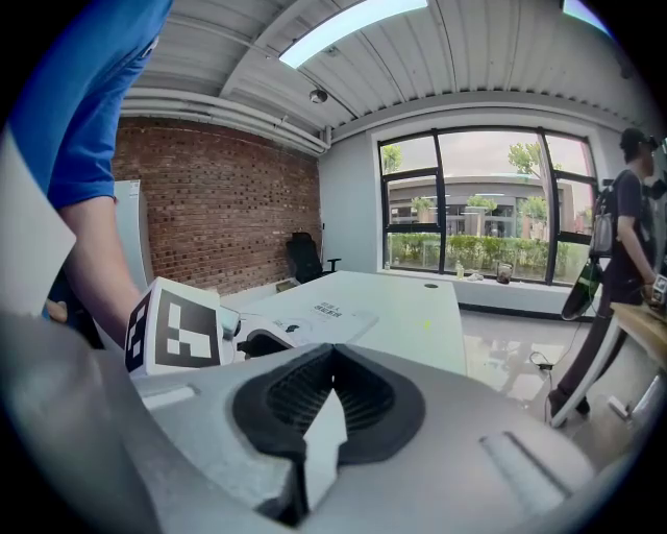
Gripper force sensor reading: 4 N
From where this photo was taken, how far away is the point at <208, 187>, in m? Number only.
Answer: 1.4
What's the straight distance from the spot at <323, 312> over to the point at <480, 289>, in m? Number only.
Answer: 2.3
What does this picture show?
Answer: A fisheye view from a gripper shows a room with a pale table, a brick wall, a large window, a person's arm on the left and another person standing on the right.
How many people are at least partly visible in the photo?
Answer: Two people
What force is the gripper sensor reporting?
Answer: 4 N
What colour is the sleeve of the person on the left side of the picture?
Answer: The sleeve is blue.
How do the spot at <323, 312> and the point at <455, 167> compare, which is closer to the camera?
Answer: spot at <323, 312>
